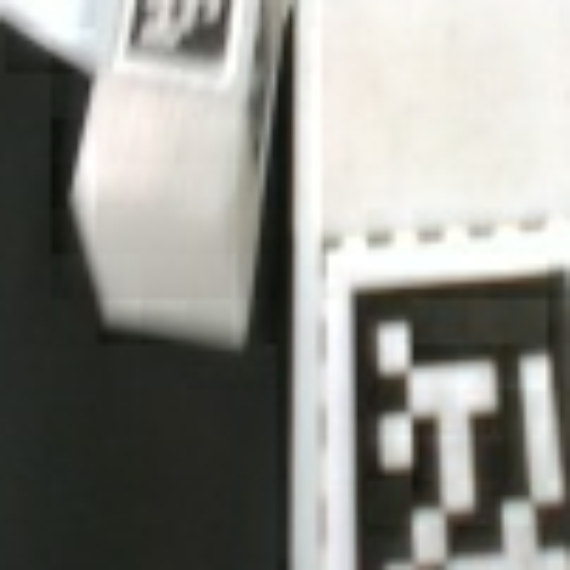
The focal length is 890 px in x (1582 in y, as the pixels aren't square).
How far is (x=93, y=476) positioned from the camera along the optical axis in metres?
0.192

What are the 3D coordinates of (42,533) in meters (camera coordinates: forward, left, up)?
(0.189, 0.047, -0.027)

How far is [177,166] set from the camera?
176 mm

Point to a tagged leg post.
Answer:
[471,313]

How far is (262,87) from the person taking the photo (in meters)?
0.199

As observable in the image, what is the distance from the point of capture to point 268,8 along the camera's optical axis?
19.8 cm

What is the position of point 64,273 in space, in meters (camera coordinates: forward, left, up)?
(0.206, 0.047, 0.002)

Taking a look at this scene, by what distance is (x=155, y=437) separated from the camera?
19.3 centimetres

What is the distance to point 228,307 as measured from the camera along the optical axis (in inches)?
7.48

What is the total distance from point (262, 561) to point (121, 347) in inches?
1.64

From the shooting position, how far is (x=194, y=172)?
6.89 inches

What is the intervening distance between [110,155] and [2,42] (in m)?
0.061

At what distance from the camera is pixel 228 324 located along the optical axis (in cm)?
19.5

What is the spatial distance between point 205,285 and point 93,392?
0.029m
